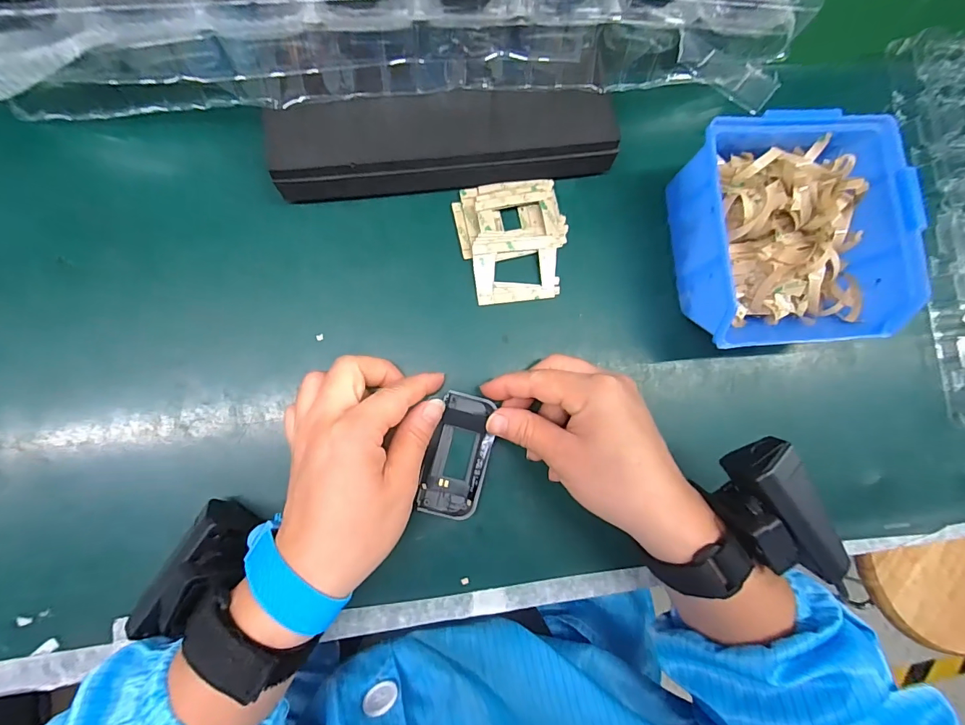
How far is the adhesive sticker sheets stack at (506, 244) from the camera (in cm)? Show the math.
Endpoints: (509, 182), (509, 303)
Real span ≈ 8.1 cm
Span in pixels = 303 − 182 = 121 px
Focal length ≈ 440 px
Depth = focal length × real span ÷ span in pixels = 440 × 8.1 ÷ 121 = 29.5 cm
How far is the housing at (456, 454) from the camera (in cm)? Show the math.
Endpoints: (472, 395), (441, 516)
Real span ≈ 7.9 cm
Span in pixels = √((472 − 441)² + (516 − 395)²) = 125 px
Depth = focal length × real span ÷ span in pixels = 440 × 7.9 ÷ 125 = 27.8 cm
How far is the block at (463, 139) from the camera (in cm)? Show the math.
Endpoints: (267, 157), (617, 123)
Real span ≈ 22.9 cm
Span in pixels = √((617 − 267)² + (157 − 123)²) = 352 px
Depth = focal length × real span ÷ span in pixels = 440 × 22.9 ÷ 352 = 28.6 cm
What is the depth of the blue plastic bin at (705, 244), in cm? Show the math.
Endpoints: (668, 224), (927, 224)
Real span ≈ 16.7 cm
Span in pixels = 927 − 668 = 259 px
Depth = focal length × real span ÷ span in pixels = 440 × 16.7 ÷ 259 = 28.4 cm
